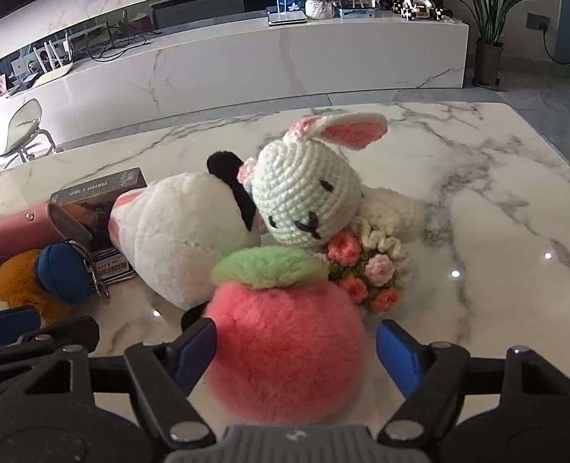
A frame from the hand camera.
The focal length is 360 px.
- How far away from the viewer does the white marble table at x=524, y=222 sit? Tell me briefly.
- Maybe 0.264 m.
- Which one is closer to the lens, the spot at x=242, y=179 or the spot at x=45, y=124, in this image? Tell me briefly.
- That's the spot at x=242, y=179.
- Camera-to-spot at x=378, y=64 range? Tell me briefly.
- The depth is 1.334 m.
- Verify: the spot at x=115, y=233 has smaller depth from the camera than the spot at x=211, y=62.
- yes
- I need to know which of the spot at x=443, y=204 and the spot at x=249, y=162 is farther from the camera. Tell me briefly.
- That's the spot at x=443, y=204.
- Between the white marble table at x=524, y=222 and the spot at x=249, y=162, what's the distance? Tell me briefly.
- About 0.234 m.
